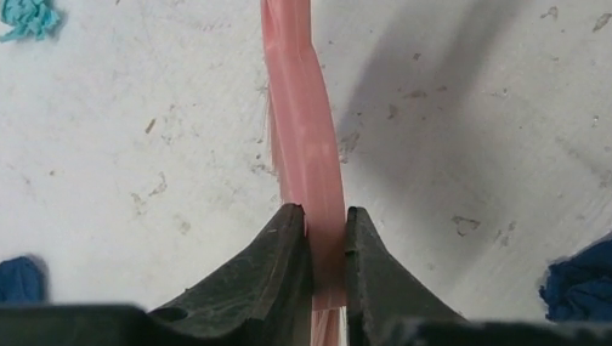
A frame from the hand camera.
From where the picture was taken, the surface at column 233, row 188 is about 0.337 metres away.
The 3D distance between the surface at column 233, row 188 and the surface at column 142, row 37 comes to 0.121 metres.
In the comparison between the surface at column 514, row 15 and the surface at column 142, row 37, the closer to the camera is the surface at column 514, row 15.
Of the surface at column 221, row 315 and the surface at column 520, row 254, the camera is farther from the surface at column 520, row 254.
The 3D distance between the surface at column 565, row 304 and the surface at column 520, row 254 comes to 0.032 metres.
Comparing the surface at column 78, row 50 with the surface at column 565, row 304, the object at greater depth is the surface at column 78, row 50.
